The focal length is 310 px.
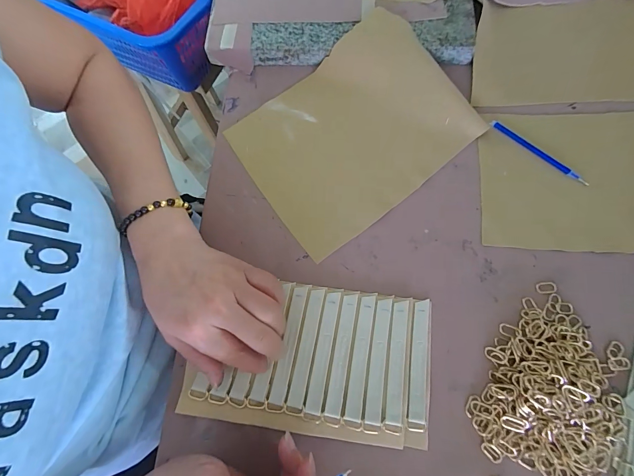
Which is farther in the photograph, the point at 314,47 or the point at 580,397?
the point at 314,47

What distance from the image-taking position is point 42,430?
18.6cm

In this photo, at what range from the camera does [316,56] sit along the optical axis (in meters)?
0.351

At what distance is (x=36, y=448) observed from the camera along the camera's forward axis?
18.4 cm

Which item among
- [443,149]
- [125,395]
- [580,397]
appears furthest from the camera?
[443,149]

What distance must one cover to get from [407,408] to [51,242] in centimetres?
28.4

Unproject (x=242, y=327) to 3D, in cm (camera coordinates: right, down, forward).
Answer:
(-5.5, 6.6, 22.7)

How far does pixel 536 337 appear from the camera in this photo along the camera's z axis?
26.4 cm

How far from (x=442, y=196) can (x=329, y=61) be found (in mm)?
197

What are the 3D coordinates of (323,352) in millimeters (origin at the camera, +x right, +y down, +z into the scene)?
(6, 101, 273)

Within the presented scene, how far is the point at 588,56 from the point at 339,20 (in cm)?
28.1

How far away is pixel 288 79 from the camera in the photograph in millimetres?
359

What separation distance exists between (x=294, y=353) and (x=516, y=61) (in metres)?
0.390

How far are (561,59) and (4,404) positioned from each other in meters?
0.558

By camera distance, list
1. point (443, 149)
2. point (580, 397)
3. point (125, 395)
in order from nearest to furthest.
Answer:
1. point (580, 397)
2. point (125, 395)
3. point (443, 149)

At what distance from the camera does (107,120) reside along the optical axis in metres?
0.276

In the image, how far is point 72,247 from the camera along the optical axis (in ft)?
0.654

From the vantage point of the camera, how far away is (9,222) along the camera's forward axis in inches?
6.74

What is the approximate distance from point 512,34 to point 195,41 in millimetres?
506

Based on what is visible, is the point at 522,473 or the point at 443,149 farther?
the point at 443,149

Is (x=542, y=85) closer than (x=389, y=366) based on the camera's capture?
No

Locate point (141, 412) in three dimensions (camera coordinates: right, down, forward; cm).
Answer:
(-15.9, 15.9, 28.0)

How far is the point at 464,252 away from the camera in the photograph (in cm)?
29.5
